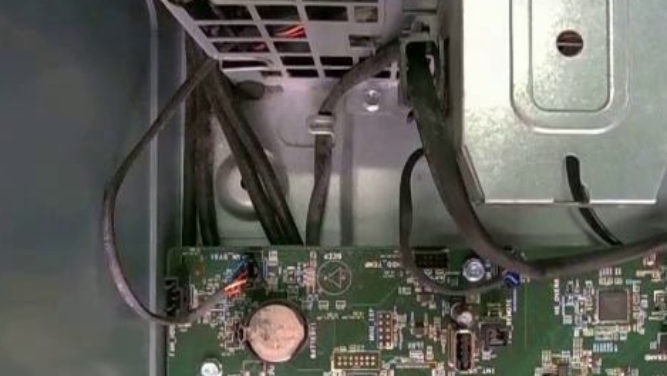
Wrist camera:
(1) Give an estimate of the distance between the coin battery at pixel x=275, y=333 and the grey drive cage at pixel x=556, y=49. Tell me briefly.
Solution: About 12.9 cm apart.
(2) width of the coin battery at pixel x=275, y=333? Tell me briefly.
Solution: 2.2 cm or so.
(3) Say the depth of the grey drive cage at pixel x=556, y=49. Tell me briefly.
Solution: Somewhere near 12.4 cm.
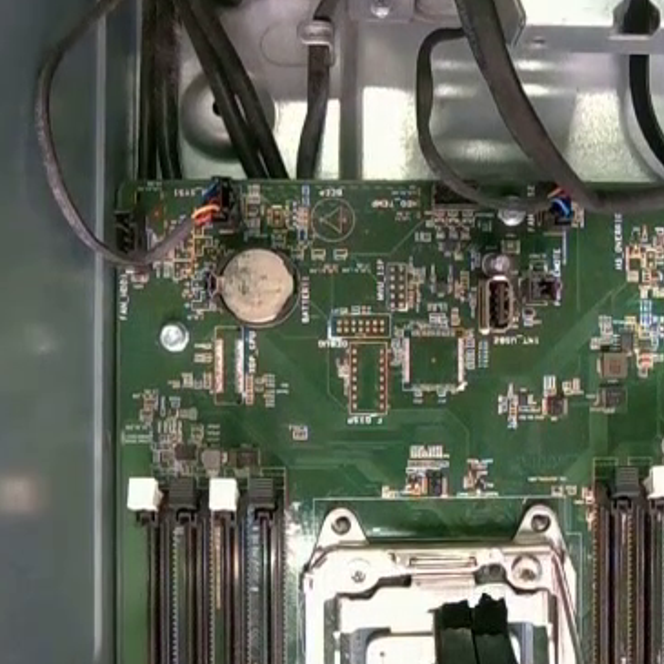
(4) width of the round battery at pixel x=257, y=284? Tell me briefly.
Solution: 1.9 cm or so.
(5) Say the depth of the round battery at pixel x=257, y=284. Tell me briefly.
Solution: Somewhere near 19.6 cm.
